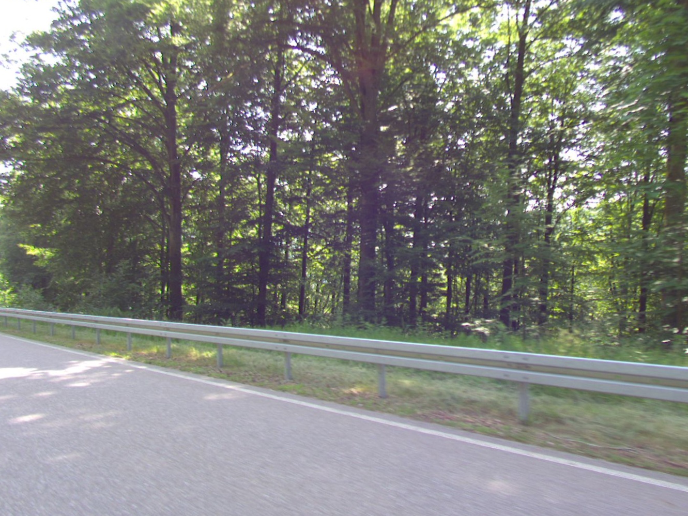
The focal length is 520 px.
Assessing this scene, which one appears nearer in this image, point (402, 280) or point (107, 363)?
point (107, 363)

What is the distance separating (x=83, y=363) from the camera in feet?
34.4

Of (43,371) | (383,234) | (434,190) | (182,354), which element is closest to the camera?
(43,371)

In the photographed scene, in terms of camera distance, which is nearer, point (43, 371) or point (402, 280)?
point (43, 371)

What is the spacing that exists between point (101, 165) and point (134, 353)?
25.1m

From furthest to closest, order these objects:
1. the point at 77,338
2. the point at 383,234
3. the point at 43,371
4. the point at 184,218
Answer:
the point at 184,218 > the point at 383,234 > the point at 77,338 > the point at 43,371

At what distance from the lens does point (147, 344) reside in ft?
46.1

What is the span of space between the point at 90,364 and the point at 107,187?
30863 mm

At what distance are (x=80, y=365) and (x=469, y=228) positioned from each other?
46.8 feet

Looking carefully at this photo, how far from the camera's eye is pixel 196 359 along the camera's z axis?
1073 cm

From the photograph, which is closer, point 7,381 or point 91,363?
point 7,381

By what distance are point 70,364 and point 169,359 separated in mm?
1888

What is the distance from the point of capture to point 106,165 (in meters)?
36.4

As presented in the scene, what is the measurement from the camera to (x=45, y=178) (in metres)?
29.6

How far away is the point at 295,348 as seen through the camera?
26.1 feet

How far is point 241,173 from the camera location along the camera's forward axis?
23.4m

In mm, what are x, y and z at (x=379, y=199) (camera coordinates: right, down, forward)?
(1458, -2302, 21013)

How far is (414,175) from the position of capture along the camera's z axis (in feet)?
62.2

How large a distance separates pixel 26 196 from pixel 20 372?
1108 inches

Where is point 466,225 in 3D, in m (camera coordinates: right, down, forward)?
(4.84, -1.24, 20.12)

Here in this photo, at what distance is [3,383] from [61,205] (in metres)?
24.7

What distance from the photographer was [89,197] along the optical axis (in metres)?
34.2

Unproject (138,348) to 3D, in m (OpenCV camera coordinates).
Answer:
(-5.18, 2.24, 13.18)
